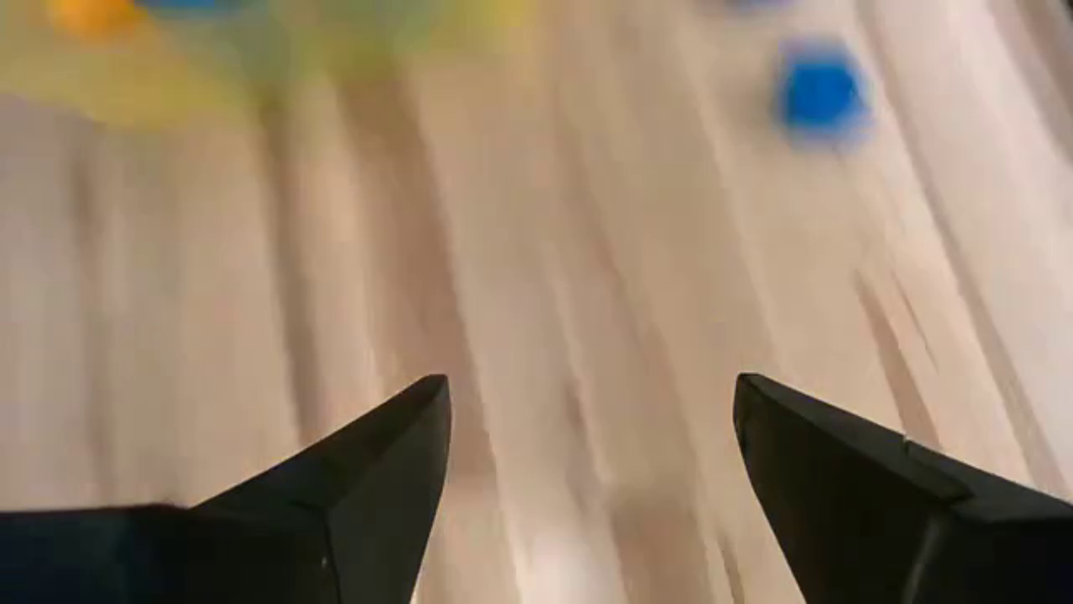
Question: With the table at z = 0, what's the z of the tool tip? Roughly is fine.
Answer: 0.14 m

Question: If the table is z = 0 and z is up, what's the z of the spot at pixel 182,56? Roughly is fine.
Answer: 0.05 m

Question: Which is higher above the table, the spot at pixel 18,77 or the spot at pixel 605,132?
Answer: the spot at pixel 18,77

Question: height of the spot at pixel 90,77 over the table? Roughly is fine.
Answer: 0.05 m

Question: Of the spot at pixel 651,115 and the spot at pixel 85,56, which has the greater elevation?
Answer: the spot at pixel 85,56

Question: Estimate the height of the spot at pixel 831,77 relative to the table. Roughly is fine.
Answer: 0.02 m

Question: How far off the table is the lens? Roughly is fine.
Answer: 0.25 m

